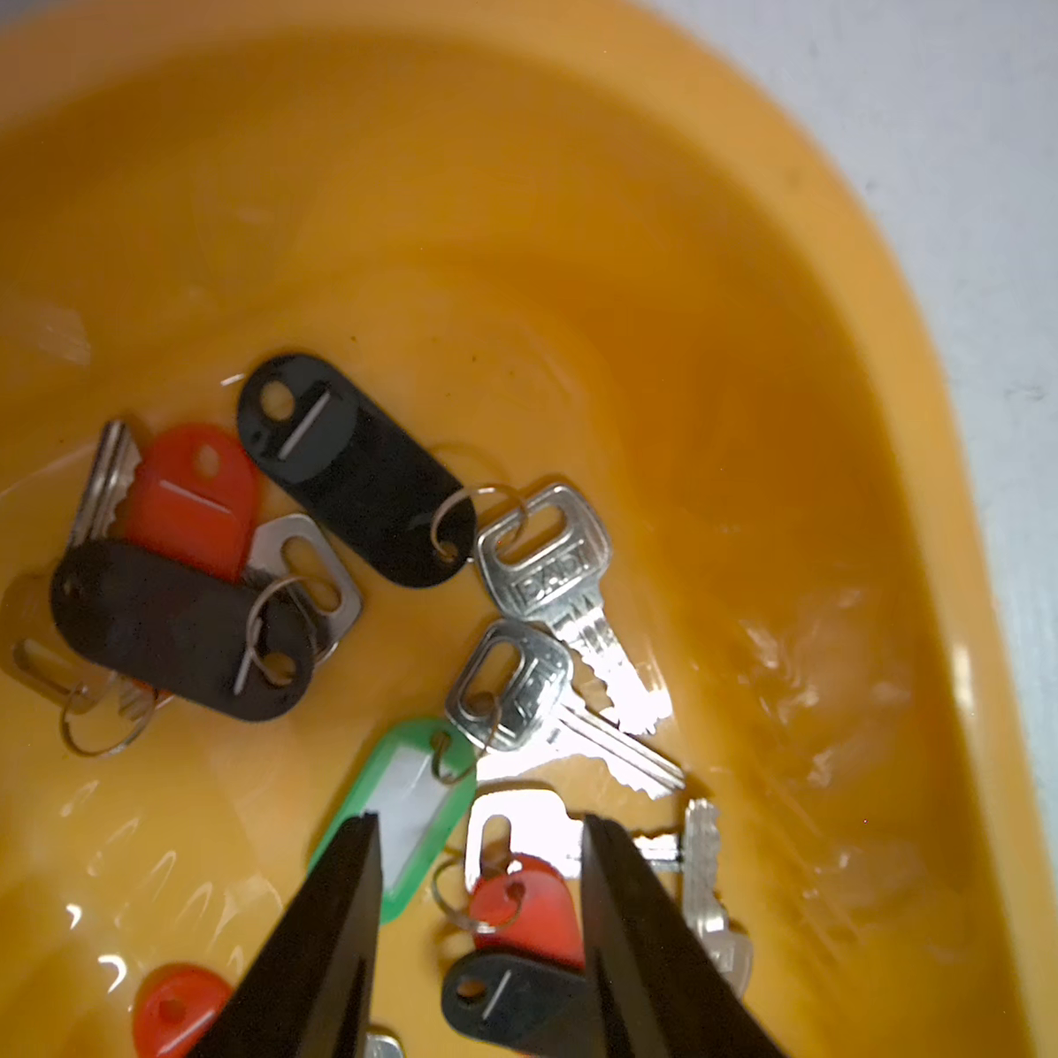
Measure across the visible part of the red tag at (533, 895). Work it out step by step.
Real size ≈ 1.9 cm
Edge pixels: (521, 948), (542, 861)
Size in pixels = √((542 - 521)² + (948 - 861)²) = 89 px
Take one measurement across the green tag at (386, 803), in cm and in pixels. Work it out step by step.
Real size ≈ 2.2 cm
Edge pixels: (353, 783), (446, 840)
Size in pixels = √((446 - 353)² + (840 - 783)²) = 109 px
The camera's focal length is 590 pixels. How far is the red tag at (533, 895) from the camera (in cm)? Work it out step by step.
Distance from the camera = focal length · real size / size in pixels = 590 · 1.9 / 89 = 12.6 cm
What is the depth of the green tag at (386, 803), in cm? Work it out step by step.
Distance from the camera = focal length · real size / size in pixels = 590 · 2.2 / 109 = 11.9 cm
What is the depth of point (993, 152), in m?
0.103
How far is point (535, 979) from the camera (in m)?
0.125
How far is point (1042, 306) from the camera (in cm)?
10.9
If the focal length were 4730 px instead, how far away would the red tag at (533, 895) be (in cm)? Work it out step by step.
Distance from the camera = focal length · real size / size in pixels = 4730 · 1.9 / 89 = 101.0 cm
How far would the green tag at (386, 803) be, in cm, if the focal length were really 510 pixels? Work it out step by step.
Distance from the camera = focal length · real size / size in pixels = 510 · 2.2 / 109 = 10.3 cm
